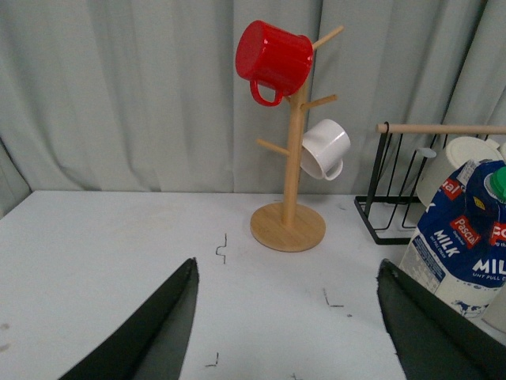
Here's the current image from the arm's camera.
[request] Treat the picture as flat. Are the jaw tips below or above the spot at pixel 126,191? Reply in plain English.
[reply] In the picture, the jaw tips are below the spot at pixel 126,191.
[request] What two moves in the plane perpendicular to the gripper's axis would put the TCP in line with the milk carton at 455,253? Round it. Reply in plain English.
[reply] You'd move 0.19 m to the right and 0.13 m down.
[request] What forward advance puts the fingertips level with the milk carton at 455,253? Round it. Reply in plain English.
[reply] 0.16 m forward.
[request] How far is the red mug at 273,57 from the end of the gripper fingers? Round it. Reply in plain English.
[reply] Close to 0.29 m.
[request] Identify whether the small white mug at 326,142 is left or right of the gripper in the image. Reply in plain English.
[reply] Hmm, right.
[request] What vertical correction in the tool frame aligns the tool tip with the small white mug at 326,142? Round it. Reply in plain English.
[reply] The gripper should go 0.09 m down.
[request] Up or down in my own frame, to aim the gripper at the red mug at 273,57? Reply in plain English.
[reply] In the gripper frame, the vertical direction toward the red mug at 273,57 is up.
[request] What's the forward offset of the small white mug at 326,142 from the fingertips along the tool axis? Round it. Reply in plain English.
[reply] 0.36 m from the fingertips.
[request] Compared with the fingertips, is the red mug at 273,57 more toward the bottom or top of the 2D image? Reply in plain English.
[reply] The red mug at 273,57 is nearer the top of the 2D image than the fingertips.
